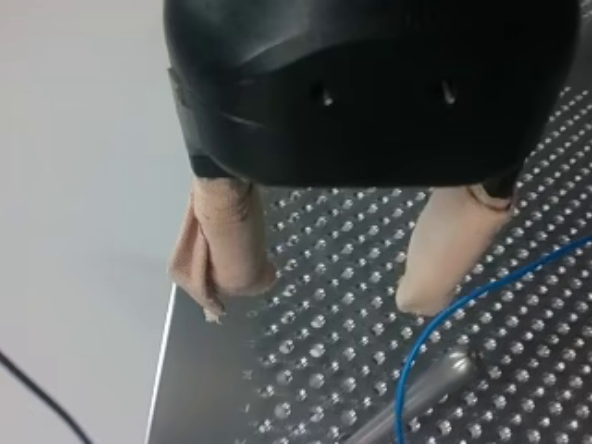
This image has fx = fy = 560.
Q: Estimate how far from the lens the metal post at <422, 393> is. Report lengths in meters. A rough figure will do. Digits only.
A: 0.22
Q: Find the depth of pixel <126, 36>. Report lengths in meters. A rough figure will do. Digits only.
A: 0.52
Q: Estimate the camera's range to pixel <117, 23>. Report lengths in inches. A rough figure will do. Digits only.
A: 21
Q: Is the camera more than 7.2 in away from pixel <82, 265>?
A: yep
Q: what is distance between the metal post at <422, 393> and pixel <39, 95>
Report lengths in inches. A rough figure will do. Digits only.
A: 15
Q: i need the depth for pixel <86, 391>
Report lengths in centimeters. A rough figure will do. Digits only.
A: 33
